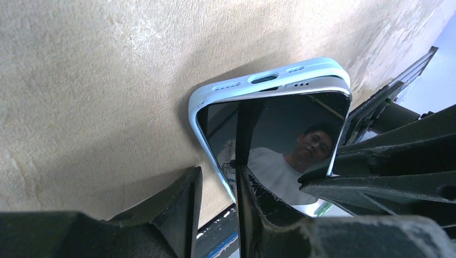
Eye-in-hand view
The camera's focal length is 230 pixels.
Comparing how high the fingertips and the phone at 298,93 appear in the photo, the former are lower.
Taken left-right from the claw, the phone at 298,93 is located 38 millimetres to the right.
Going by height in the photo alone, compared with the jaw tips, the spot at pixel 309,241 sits lower.
